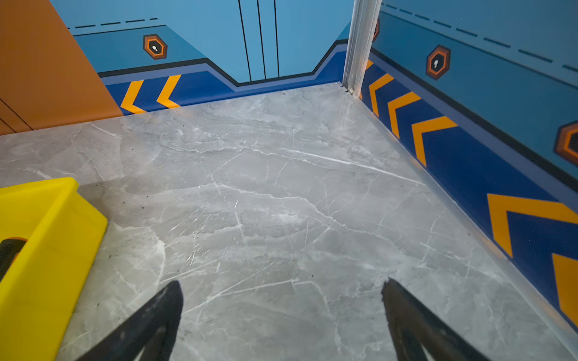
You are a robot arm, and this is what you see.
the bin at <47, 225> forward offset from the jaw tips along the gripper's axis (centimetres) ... 9.8
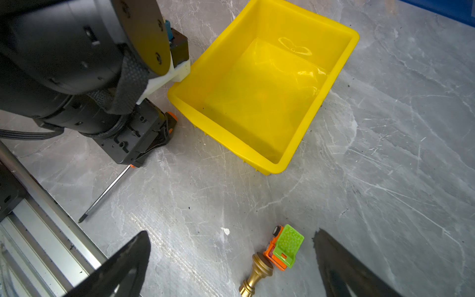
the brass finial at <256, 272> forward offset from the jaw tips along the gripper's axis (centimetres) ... 6.4
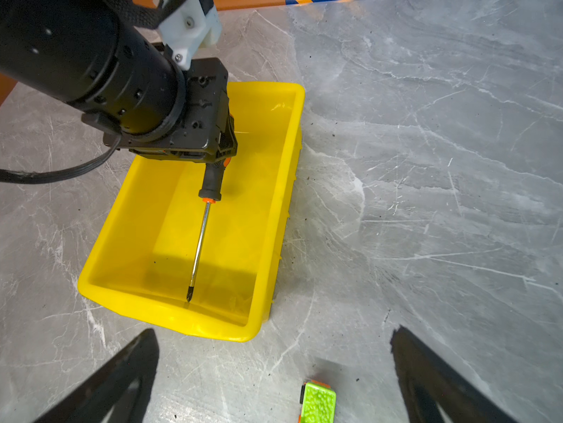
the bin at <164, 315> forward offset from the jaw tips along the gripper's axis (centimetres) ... 7.9
